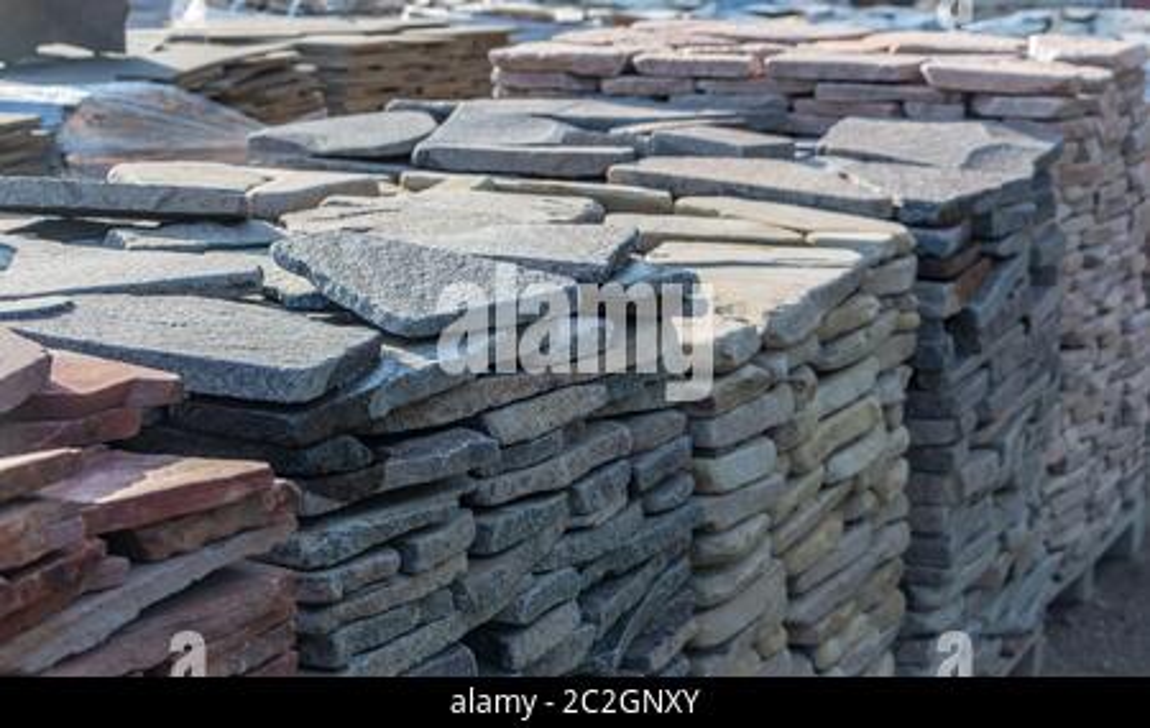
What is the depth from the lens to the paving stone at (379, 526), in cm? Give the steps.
Opposite edges: (268, 556), (466, 490)
Physical size parallel to the image plane: about 38.1 cm
Apparent size = sqrt((466 - 268)^2 + (556 - 490)^2) = 209 px
Focal length: about 1880 px
Depth = focal length * physical size / apparent size = 1880 * 38.1 / 209 = 342.7 cm
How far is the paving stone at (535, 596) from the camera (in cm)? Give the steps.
Opposite edges: (494, 621), (578, 573)
Physical size parallel to the image plane: about 19.8 cm
Apparent size = sqrt((578 - 494)^2 + (621 - 573)^2) = 97 px
Depth = focal length * physical size / apparent size = 1880 * 19.8 / 97 = 383.8 cm
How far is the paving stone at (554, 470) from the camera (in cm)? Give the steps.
Opposite edges: (479, 506), (629, 430)
Physical size parallel to the image plane: about 35.0 cm
Apparent size = sqrt((629 - 479)^2 + (506 - 430)^2) = 168 px
Depth = focal length * physical size / apparent size = 1880 * 35.0 / 168 = 391.7 cm
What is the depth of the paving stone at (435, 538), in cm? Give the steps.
Opposite edges: (400, 562), (476, 524)
Physical size parallel to the image plane: about 15.9 cm
Apparent size = sqrt((476 - 400)^2 + (562 - 524)^2) = 85 px
Depth = focal length * physical size / apparent size = 1880 * 15.9 / 85 = 351.7 cm
